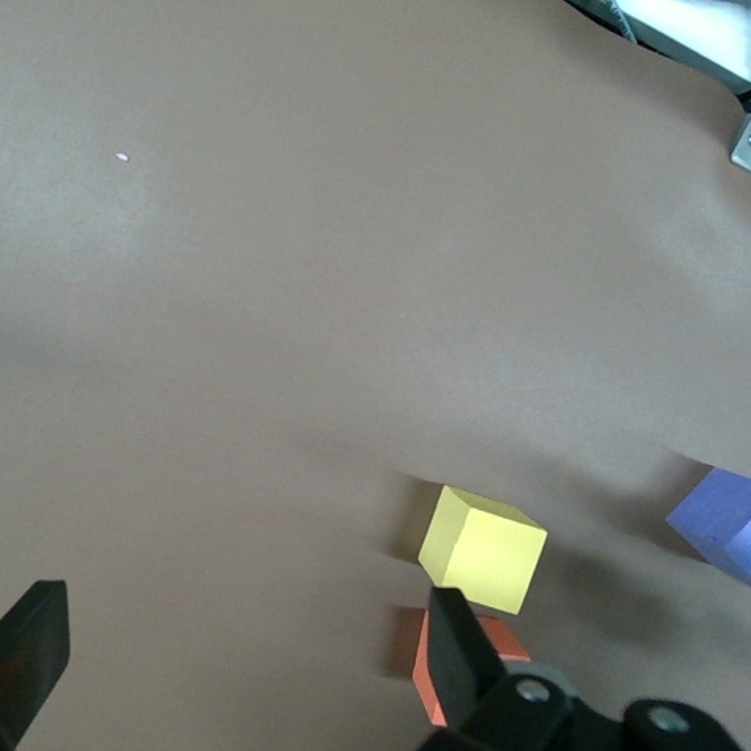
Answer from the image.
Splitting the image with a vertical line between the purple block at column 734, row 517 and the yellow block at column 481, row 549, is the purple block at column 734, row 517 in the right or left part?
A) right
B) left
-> A
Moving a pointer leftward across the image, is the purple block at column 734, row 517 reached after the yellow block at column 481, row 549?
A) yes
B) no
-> B
